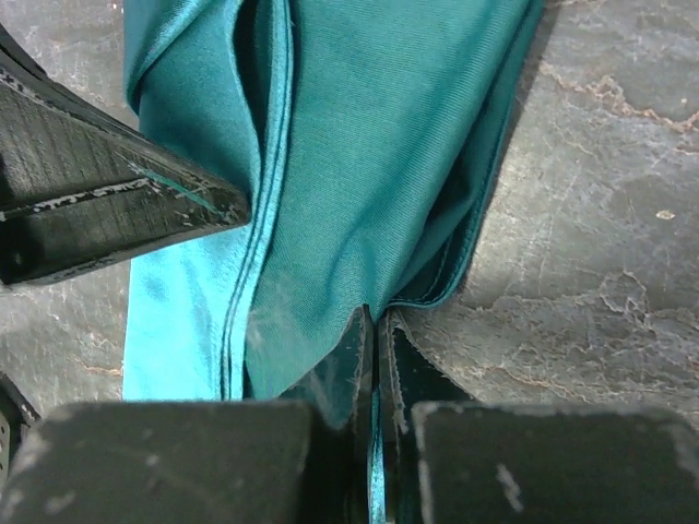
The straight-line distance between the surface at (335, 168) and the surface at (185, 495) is 135 millimetres.
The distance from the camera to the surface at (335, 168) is 158 millimetres.
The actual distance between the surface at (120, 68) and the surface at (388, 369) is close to 213 millimetres.
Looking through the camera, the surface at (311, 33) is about 156 millimetres away.
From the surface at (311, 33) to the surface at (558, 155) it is 89 millimetres.
